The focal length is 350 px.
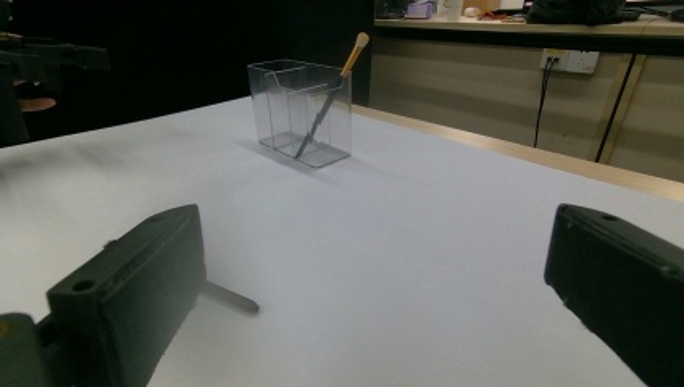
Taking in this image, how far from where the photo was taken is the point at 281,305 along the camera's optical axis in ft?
0.744

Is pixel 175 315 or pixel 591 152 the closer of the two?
pixel 175 315

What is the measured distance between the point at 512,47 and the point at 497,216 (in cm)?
126.5

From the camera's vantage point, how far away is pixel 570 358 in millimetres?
186

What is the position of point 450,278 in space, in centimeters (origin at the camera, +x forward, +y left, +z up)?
(24.3, -7.7, -5.8)

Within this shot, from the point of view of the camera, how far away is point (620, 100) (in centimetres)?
118.8

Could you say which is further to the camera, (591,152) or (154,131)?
(591,152)

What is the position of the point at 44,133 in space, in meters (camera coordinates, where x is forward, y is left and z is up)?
(0.697, 0.595, 0.123)

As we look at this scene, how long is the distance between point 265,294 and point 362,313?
6.7cm

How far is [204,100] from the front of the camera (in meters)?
0.925

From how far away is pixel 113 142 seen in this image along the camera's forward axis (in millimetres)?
489

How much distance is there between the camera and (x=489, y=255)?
262 mm

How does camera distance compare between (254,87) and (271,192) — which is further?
(254,87)

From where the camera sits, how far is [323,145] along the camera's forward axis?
39.7 cm

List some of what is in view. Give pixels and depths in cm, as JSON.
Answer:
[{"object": "organizer", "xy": [302, 113], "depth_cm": 38.7}]

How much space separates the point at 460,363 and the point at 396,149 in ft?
0.964

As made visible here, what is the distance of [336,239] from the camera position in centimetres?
28.6

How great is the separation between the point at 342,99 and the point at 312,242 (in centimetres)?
18.0
